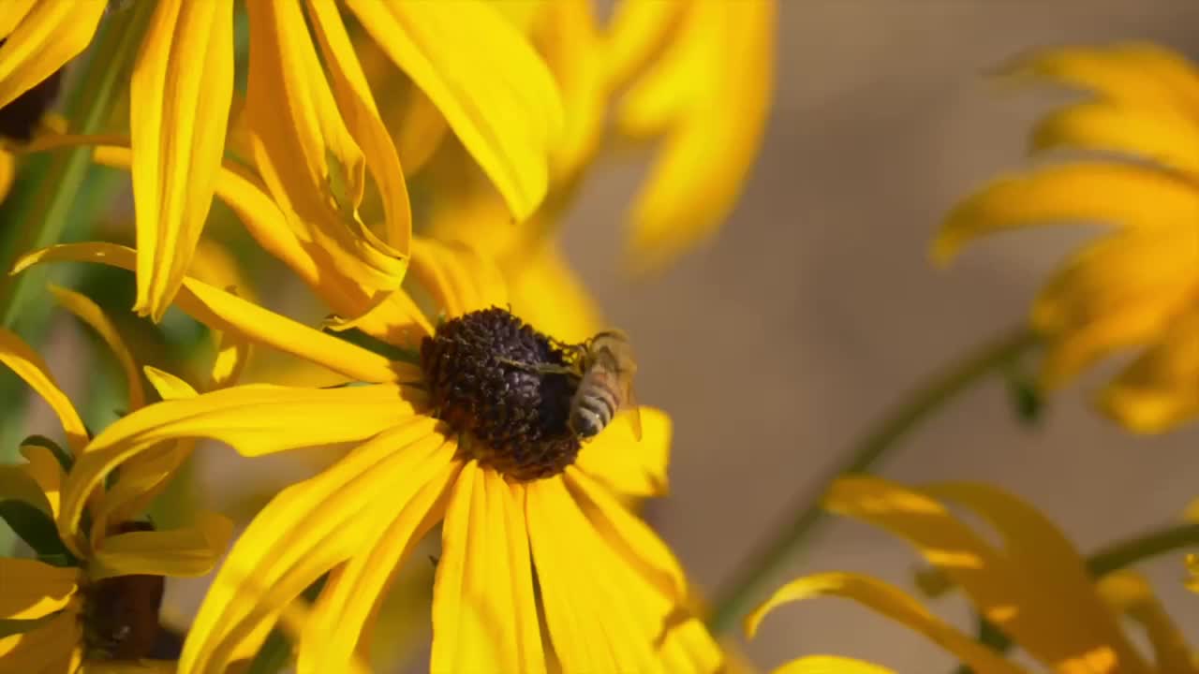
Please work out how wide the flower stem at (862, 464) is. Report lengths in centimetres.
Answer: 0.4
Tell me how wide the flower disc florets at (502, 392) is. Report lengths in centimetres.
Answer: 2.0
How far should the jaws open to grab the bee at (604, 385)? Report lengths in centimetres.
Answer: 0.6
